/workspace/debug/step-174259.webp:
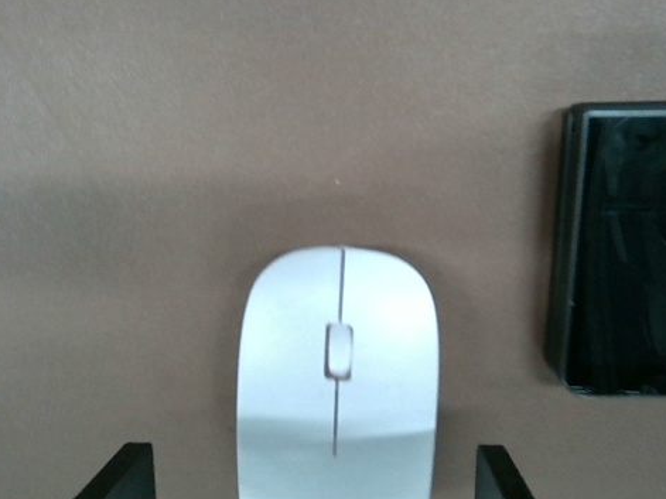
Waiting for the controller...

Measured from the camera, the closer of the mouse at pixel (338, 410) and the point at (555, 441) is the mouse at pixel (338, 410).
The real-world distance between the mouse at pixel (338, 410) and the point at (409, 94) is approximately 3.5 inches.
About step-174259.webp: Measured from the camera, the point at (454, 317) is 6.5 inches away.
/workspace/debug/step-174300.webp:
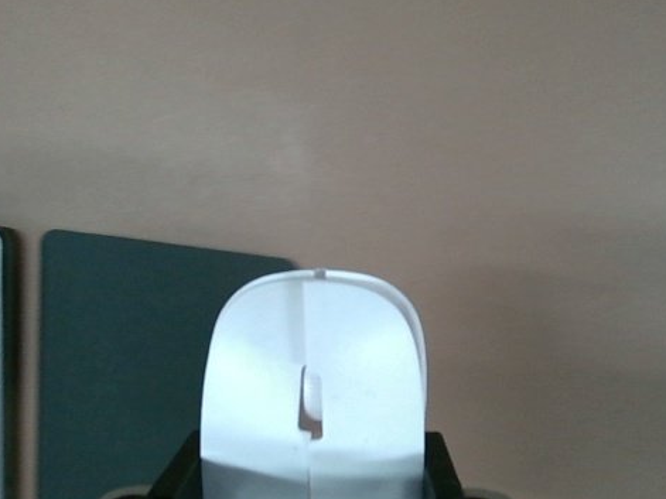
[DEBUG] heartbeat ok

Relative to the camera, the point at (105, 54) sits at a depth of 12.1 inches.
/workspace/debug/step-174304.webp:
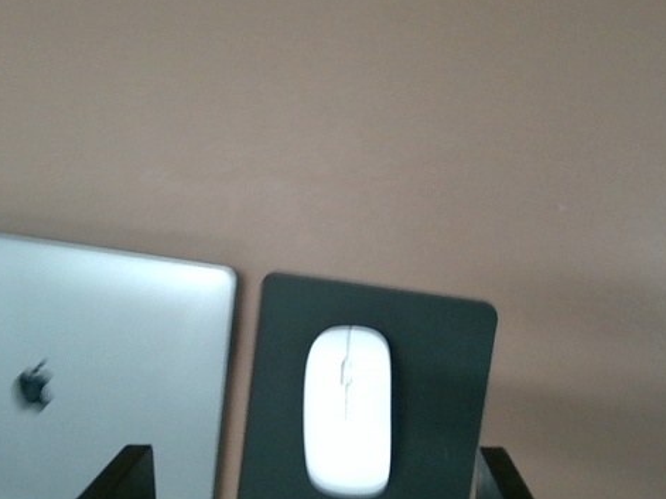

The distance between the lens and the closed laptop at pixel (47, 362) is 16.2 inches.
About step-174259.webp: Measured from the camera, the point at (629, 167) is 5.5 inches away.
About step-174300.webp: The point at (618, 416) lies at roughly 10.5 inches from the camera.
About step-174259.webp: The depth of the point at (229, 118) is 6.1 inches.
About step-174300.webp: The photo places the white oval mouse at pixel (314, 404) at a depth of 5.5 inches.
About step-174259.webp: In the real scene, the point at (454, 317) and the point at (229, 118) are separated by 3.4 inches, point to point.
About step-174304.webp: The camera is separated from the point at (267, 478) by 15.2 inches.
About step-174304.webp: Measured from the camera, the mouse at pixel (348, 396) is 13.9 inches away.
